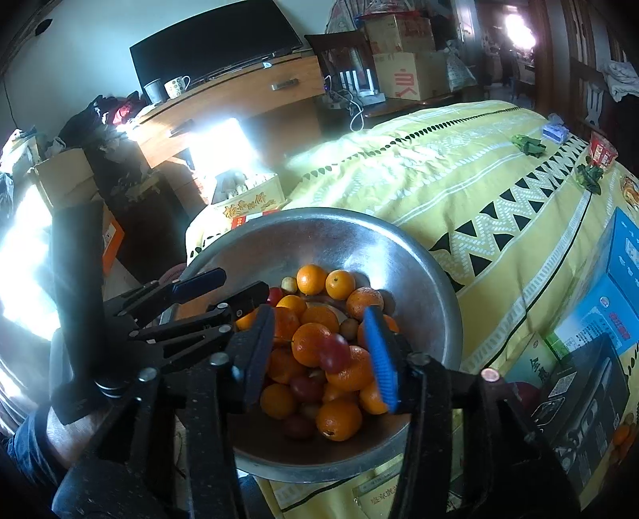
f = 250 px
Of pixel (426, 217) and pixel (460, 95), the shallower in depth is pixel (426, 217).
Of pixel (503, 338) and pixel (296, 107), the shallower in depth is pixel (503, 338).
The estimated distance from pixel (296, 107) to pixel (503, 338) is 45.1 inches.
